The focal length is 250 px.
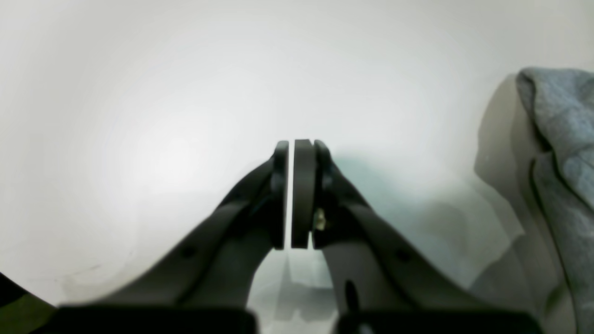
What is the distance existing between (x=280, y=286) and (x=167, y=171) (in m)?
0.100

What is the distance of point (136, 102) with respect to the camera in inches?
6.36

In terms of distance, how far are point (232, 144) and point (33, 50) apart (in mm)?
151

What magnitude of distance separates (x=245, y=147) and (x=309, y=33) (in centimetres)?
8.4

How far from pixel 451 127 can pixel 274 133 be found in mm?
109

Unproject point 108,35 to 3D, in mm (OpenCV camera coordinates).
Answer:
(-127, -88, 164)

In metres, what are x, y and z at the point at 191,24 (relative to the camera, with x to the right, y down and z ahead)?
(-0.072, -0.095, 0.163)

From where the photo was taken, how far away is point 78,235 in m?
0.159

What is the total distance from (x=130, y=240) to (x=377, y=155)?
16.3 cm

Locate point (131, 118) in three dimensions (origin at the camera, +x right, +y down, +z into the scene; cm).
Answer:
(-11.0, -3.3, 16.1)

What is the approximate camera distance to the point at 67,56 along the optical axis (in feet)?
0.538

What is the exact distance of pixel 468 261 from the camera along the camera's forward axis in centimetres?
15.1

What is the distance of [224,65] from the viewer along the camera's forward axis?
16.1 centimetres

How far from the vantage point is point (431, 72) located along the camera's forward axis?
15.5 cm

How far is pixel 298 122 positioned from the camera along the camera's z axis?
0.157m

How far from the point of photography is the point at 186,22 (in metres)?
0.163

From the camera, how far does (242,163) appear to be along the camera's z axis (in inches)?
6.23

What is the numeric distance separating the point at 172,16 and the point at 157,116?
0.067m
